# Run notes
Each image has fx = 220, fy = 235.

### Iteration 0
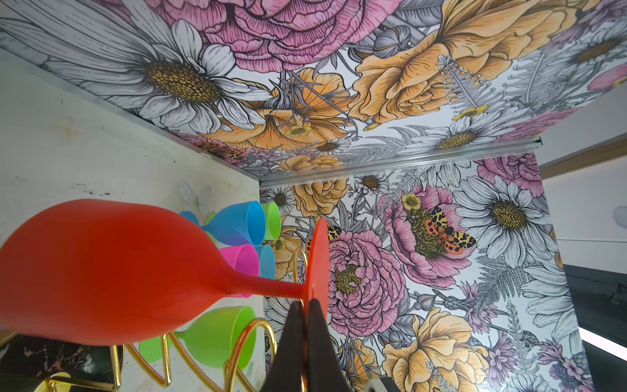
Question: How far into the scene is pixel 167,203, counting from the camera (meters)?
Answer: 0.435

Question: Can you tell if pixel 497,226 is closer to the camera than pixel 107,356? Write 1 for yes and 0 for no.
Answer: 0


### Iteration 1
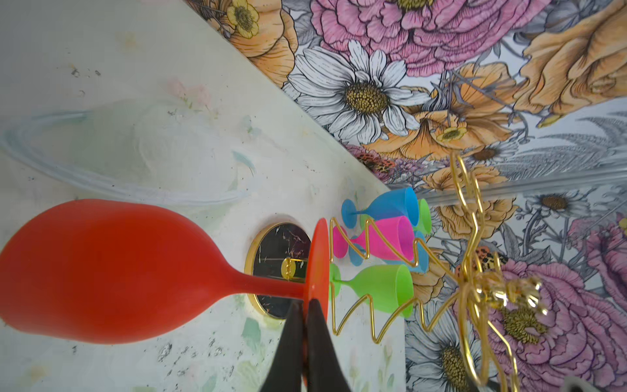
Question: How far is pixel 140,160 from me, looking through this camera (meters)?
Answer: 0.280

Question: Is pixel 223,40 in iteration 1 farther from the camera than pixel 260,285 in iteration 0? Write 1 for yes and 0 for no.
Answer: 1

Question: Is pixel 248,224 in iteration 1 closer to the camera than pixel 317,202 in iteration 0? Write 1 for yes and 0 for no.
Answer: 1

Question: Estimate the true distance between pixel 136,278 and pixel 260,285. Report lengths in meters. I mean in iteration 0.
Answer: 0.062

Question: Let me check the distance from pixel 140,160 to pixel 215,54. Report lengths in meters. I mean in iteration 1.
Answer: 0.221

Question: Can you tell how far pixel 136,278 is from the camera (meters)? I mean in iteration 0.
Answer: 0.111

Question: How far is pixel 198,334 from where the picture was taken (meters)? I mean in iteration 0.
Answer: 0.338

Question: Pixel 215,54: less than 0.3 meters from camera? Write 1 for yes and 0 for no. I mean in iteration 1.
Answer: 0

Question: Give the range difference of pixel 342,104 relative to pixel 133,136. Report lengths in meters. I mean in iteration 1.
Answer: 0.253

